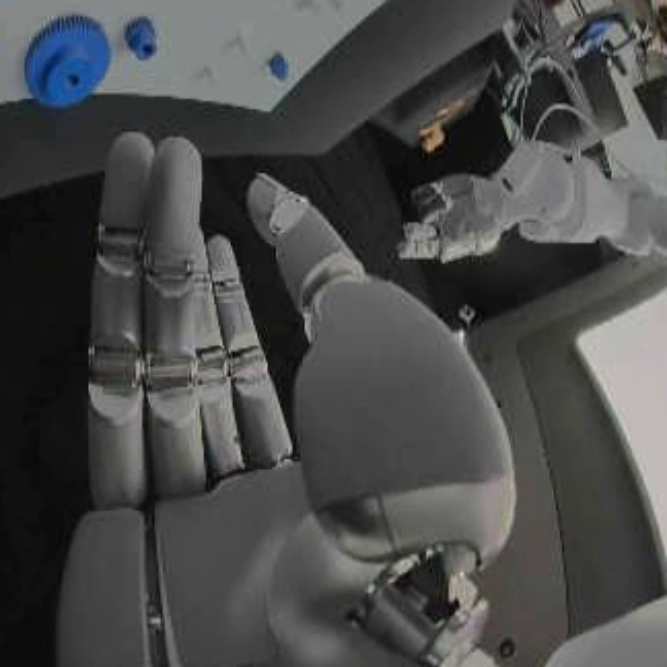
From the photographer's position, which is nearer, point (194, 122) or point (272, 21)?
point (272, 21)

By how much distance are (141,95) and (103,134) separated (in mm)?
52

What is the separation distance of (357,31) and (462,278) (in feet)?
9.28

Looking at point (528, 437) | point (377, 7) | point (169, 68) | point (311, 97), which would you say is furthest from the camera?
point (528, 437)

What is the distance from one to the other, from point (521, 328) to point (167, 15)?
2.85 m

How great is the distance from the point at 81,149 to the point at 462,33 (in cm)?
67.4

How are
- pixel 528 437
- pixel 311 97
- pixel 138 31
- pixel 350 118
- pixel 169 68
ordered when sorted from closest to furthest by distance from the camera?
pixel 138 31
pixel 169 68
pixel 311 97
pixel 350 118
pixel 528 437

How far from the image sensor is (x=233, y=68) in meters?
0.22

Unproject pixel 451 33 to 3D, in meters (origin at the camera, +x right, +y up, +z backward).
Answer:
(0.253, 0.460, -0.398)

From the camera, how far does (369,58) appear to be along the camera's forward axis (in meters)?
0.37

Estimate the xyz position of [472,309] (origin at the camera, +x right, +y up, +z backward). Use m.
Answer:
(1.496, 0.182, -2.804)

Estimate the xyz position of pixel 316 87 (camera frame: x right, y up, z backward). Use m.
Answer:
(-0.020, 0.315, -0.375)

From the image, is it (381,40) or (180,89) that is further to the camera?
(381,40)

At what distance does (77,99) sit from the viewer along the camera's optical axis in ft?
0.35

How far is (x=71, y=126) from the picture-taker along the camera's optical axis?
0.459 ft

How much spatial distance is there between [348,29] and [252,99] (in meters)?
0.14

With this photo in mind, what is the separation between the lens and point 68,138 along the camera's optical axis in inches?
5.83

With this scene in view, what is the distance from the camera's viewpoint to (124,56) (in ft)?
0.41

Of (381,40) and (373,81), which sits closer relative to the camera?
(381,40)

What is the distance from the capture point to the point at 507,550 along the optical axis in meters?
1.16

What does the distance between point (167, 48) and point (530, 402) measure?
7.413 feet

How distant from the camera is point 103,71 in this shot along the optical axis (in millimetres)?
109

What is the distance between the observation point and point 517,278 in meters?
2.46
